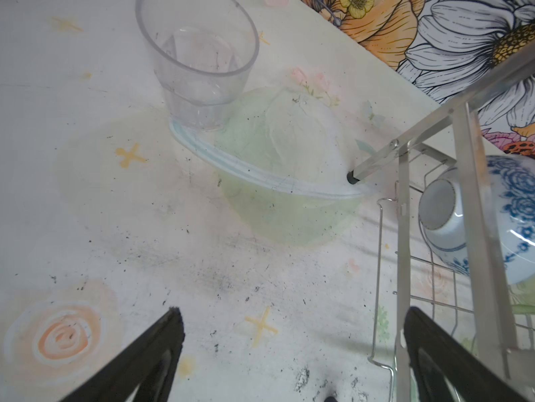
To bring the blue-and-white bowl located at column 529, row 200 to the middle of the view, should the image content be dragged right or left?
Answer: left
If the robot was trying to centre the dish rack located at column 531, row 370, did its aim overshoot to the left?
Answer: yes
